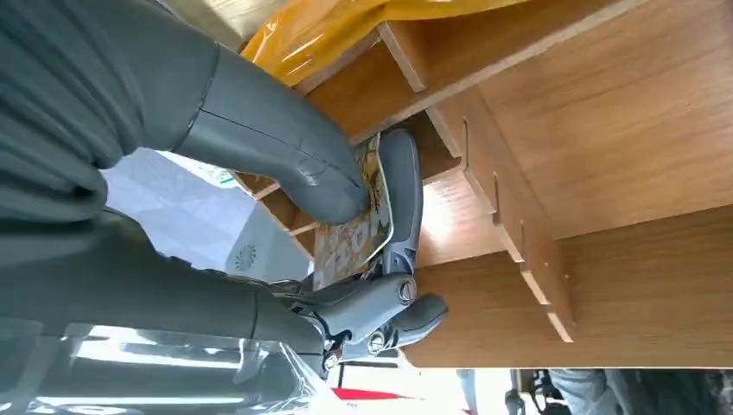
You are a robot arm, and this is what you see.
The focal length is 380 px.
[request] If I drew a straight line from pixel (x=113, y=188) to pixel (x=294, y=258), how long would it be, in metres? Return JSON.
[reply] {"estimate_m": 1.34}
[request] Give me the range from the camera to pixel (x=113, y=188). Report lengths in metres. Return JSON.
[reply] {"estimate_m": 1.96}
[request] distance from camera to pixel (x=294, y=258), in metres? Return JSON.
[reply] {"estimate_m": 1.24}
